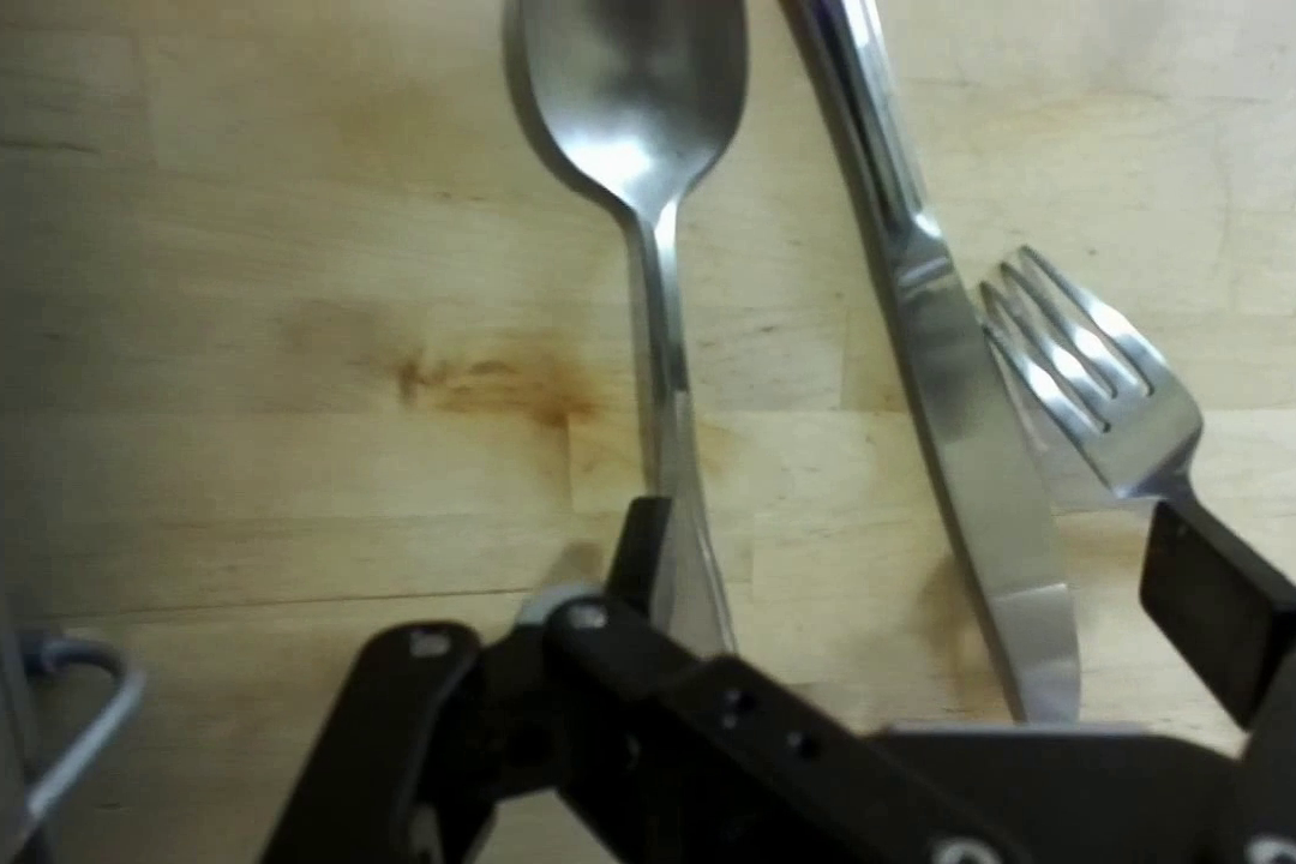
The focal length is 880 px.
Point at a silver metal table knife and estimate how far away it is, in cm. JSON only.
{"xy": [993, 496], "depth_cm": 21.1}
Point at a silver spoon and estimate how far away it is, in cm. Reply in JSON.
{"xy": [630, 76], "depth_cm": 16.8}
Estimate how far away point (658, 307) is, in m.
0.187
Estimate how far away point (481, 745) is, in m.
0.110
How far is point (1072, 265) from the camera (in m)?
0.199
